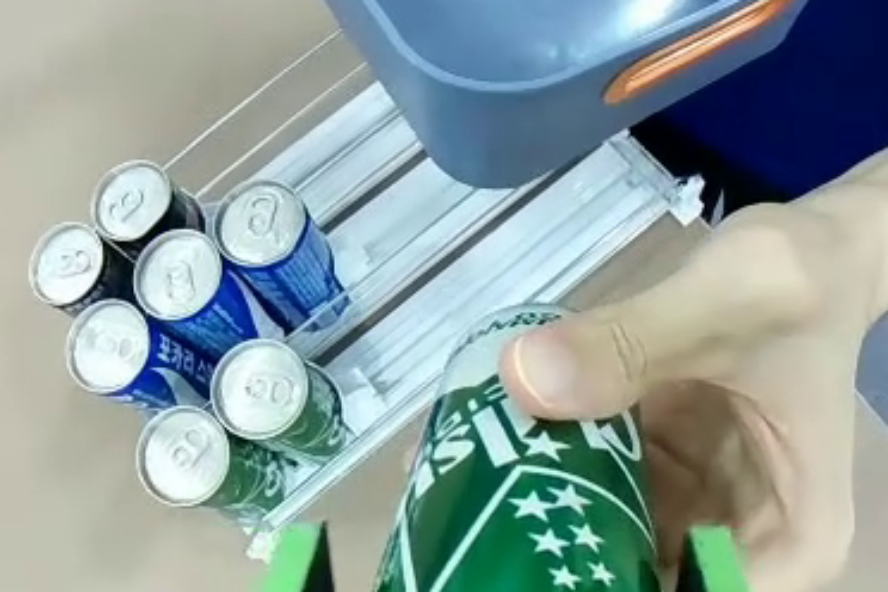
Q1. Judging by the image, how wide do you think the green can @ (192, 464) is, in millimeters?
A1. 40

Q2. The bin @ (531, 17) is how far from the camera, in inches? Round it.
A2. 14

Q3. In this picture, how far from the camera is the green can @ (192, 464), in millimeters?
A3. 417

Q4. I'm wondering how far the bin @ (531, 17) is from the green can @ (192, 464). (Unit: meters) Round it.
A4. 0.27

